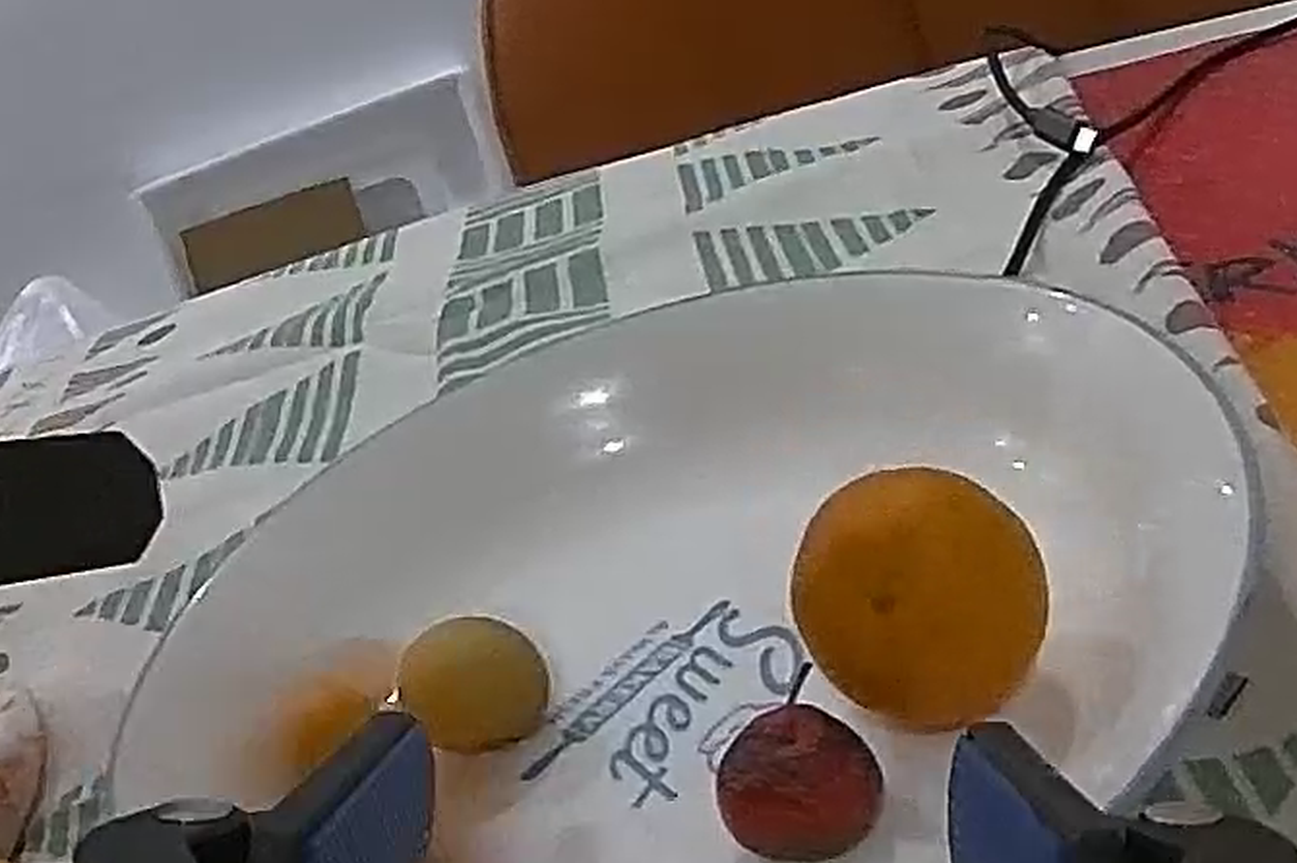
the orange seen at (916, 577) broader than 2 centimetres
Yes.
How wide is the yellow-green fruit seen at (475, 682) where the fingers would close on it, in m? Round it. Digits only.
0.03
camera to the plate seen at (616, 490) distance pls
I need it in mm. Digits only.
320
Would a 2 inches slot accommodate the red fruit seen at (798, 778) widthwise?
Yes.
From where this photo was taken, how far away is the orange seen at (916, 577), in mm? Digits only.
222
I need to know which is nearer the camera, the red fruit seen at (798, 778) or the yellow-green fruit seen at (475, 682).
red fruit
